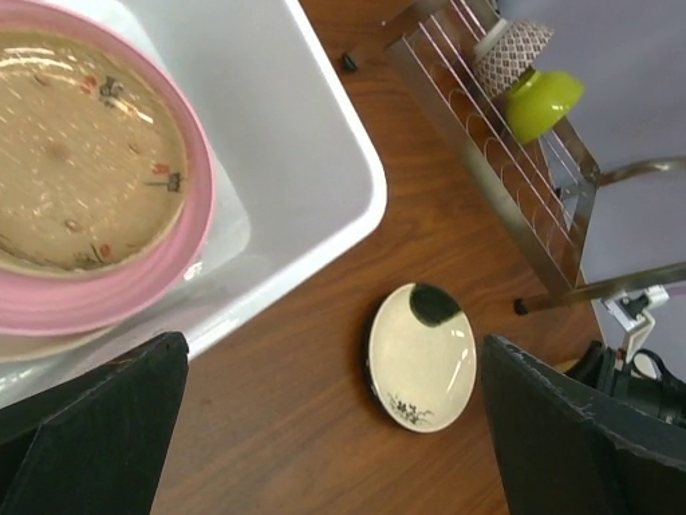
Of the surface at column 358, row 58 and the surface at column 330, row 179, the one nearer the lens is the surface at column 330, row 179.
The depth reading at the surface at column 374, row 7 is 64.5 cm.
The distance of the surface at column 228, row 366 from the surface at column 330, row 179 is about 18.2 cm.
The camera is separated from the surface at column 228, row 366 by 43.5 cm.
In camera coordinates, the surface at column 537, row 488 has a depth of 9.9 cm.
